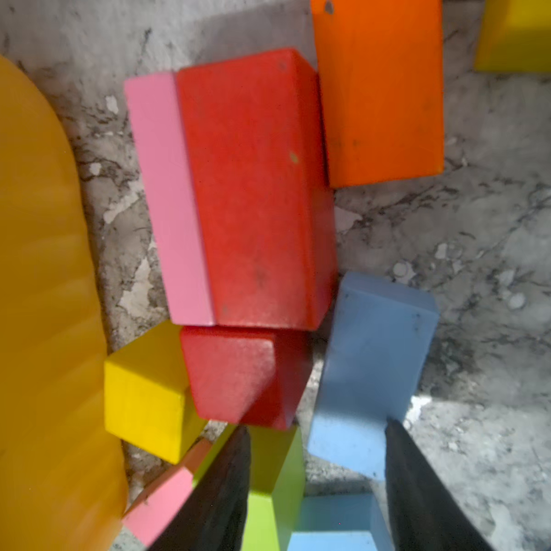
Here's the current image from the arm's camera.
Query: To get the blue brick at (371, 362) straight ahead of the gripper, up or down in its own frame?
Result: Up.
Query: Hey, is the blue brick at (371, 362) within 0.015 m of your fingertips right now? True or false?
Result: False.
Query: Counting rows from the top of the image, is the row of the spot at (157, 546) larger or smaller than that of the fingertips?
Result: Larger.
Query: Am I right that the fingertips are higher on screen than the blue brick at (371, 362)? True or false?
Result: False.
